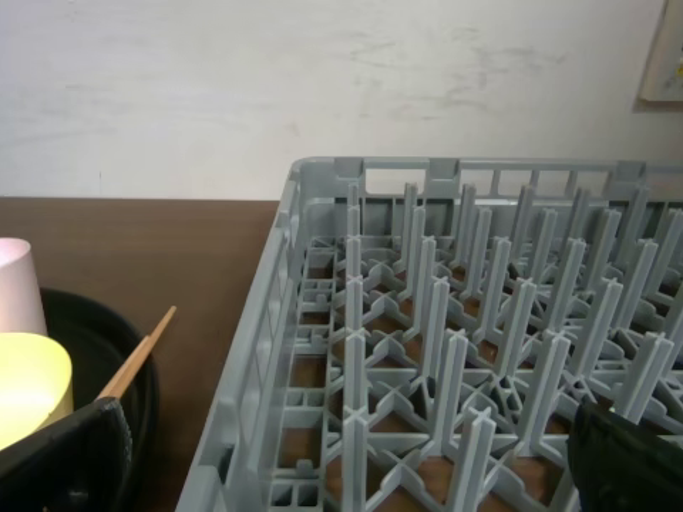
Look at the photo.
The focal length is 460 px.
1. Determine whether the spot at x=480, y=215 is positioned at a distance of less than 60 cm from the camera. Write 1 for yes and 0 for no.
1
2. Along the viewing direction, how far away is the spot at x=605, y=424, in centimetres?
8.2 cm
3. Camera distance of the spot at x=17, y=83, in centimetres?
56.8 cm
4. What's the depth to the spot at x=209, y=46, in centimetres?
54.3 cm
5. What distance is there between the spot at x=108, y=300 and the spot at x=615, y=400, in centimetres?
41.4 cm
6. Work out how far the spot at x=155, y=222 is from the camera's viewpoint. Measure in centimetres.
57.6 cm
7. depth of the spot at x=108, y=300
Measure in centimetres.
42.9 cm
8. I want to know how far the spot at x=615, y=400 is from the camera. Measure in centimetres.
27.4 cm
